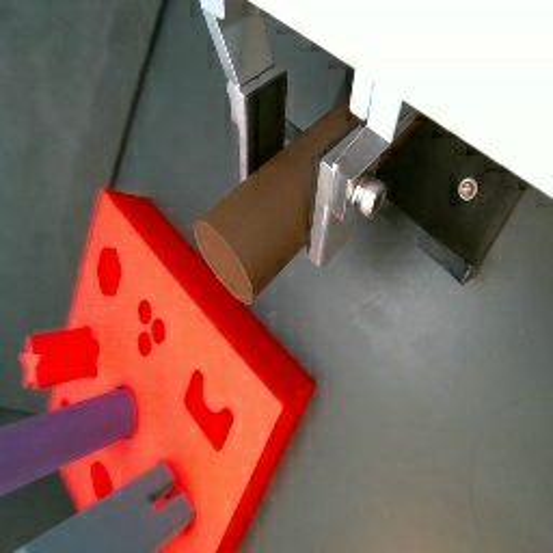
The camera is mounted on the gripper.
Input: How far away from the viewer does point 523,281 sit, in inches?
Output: Approx. 7.2 in.
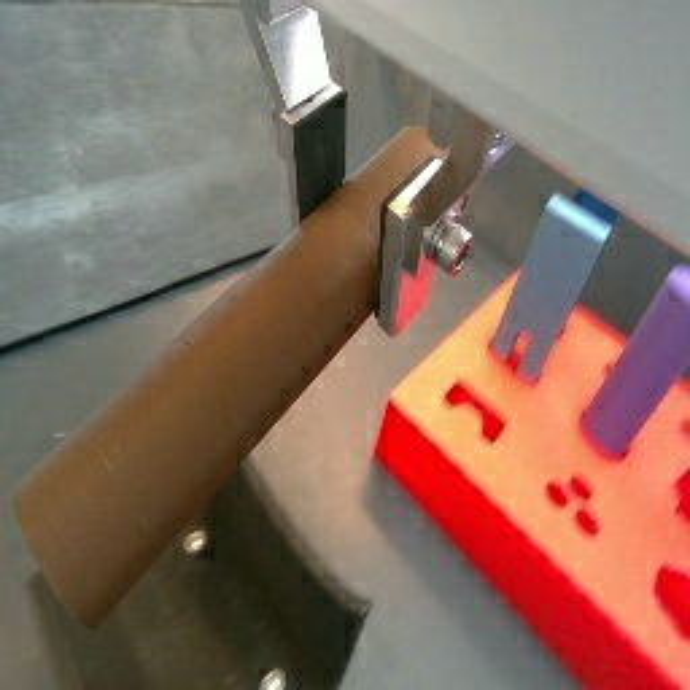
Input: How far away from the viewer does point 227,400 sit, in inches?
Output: Approx. 4.5 in.
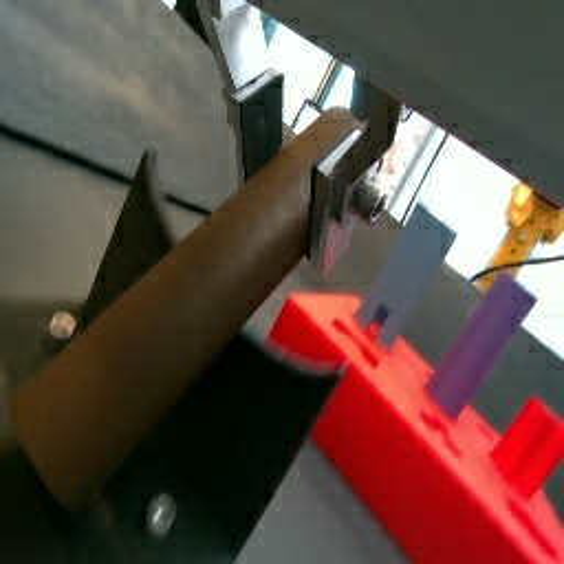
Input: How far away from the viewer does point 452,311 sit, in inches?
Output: Approx. 19.4 in.
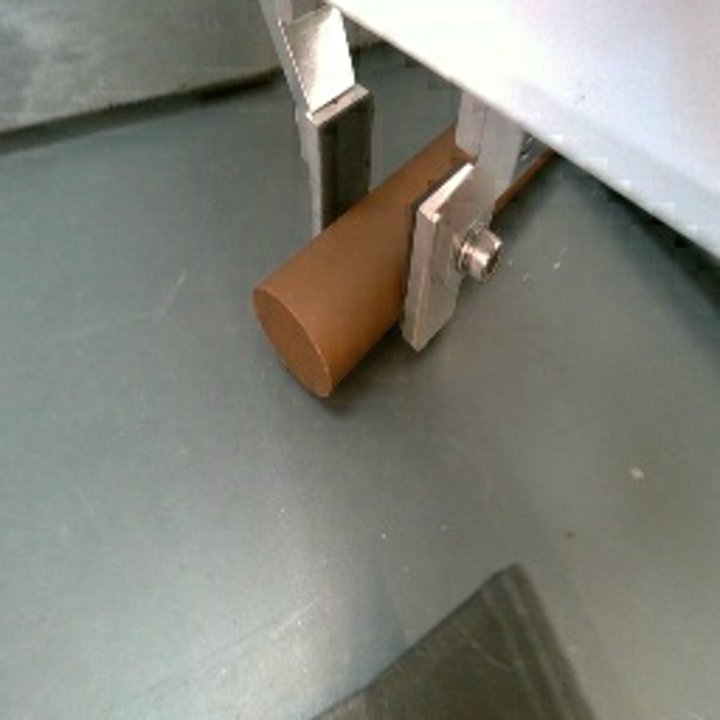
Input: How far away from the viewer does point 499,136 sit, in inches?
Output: Approx. 4.1 in.
